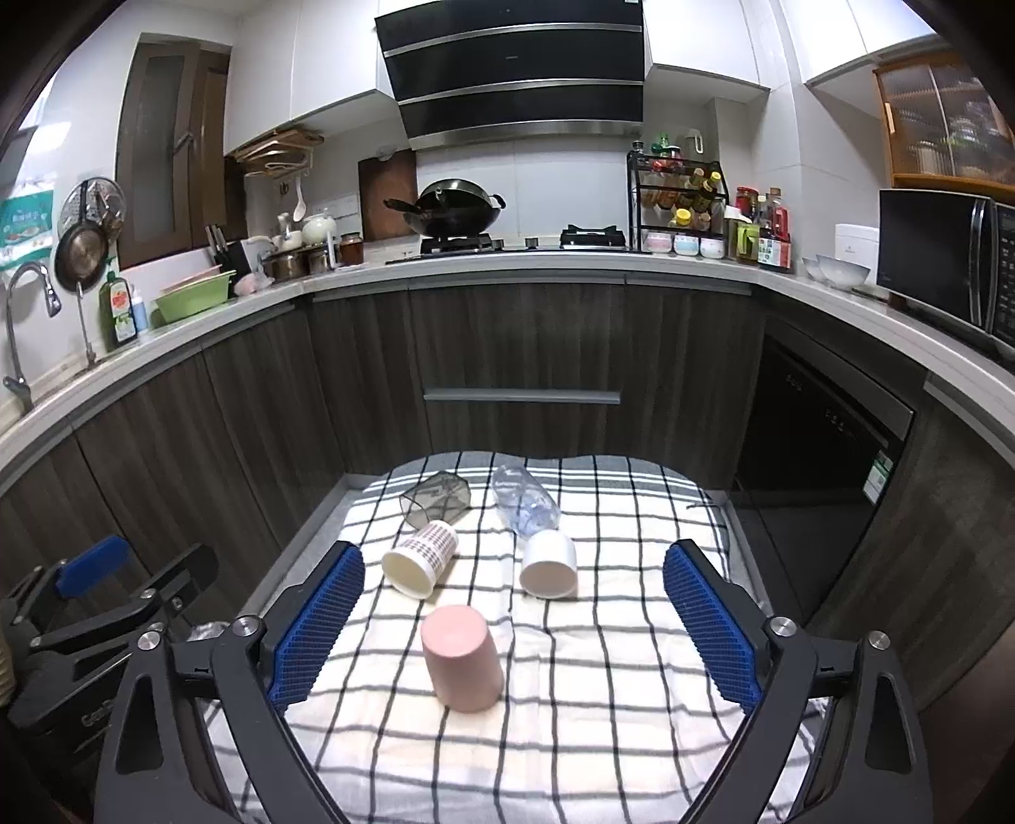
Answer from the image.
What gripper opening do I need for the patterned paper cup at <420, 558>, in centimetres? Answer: 6 centimetres.
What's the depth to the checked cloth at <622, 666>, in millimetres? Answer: 351 millimetres.
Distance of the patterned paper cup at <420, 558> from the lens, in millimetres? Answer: 431 millimetres.
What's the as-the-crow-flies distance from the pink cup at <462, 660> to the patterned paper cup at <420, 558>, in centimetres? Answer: 17 centimetres.
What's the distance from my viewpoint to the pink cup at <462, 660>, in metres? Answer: 0.28 metres.
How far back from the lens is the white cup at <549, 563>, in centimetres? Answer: 42 centimetres.
